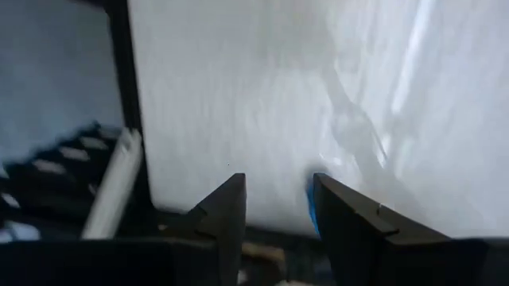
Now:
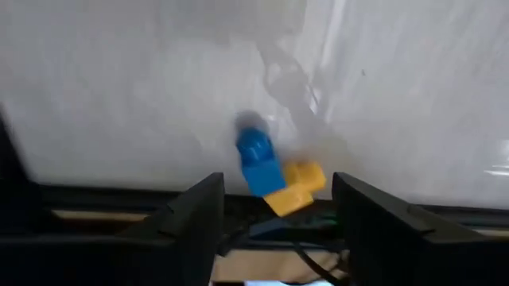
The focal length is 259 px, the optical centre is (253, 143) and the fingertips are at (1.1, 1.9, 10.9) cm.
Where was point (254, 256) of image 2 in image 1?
out of view
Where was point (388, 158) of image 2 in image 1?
[455, 212]
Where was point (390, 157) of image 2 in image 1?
[456, 212]
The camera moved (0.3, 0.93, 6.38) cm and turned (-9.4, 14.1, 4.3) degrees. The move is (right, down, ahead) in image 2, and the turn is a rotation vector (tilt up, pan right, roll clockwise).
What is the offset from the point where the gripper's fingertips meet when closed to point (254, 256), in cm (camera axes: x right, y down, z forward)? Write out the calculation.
In image 1: out of view, so can't triangulate
Depth ~ 33.8 cm
Right of the camera = (x - centre x) * depth / focal length = (254 - 253) * 33.8 / 259 = 0.1 cm
Down from the camera = (y - centre y) * depth / focal length = (256 - 143) * 33.8 / 259 = 14.7 cm
Offset = (right, down, depth) - fingertips = (0.1, 14.7, 33.8) - (1.1, 1.9, 10.9) = (-1.0, 12.8, 22.9) cm
Would closing now pinch that exact spot? no
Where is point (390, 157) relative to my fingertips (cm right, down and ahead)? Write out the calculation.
In image 1: (456, 212)
Lens distortion: too large to triangulate
Depth ~ 26.7 cm
Right of the camera = (x - centre x) * depth / focal length = (390 - 253) * 26.7 / 259 = 14.1 cm
Down from the camera = (y - centre y) * depth / focal length = (157 - 143) * 26.7 / 259 = 1.4 cm
Offset = (right, down, depth) - fingertips = (14.1, 1.4, 26.7) - (1.1, 1.9, 10.9) = (13.0, -0.5, 15.8) cm
Would closing now pinch that exact spot? no
